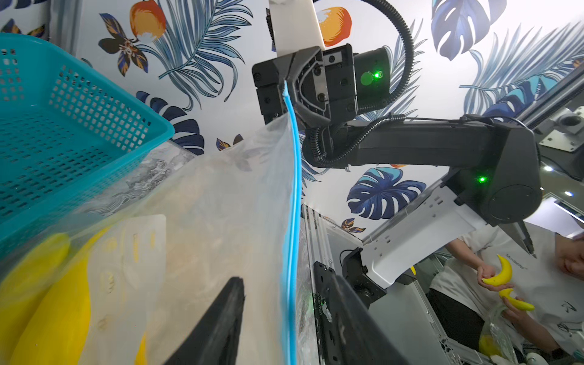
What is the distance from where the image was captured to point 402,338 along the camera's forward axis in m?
0.548

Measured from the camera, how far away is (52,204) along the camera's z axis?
20.5 cm

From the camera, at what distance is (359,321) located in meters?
0.067

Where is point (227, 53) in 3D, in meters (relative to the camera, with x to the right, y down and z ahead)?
(-0.146, -0.267, 0.491)

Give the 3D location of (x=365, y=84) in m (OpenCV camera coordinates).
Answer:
(0.088, -0.093, 0.230)

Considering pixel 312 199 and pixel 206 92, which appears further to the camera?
pixel 312 199

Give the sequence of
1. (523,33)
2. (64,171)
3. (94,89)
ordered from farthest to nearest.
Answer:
(523,33) > (94,89) > (64,171)

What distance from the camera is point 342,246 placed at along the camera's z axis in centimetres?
68.1

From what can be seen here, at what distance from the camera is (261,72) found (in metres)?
0.208

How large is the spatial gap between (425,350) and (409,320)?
7.0 cm

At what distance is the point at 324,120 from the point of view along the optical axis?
19.1 cm

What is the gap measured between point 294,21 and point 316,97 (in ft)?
0.258

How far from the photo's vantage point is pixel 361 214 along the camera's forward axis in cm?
73.2

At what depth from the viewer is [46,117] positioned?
0.368 meters

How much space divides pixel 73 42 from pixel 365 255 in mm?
791

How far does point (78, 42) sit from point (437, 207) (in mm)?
823

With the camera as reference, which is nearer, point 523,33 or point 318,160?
point 318,160
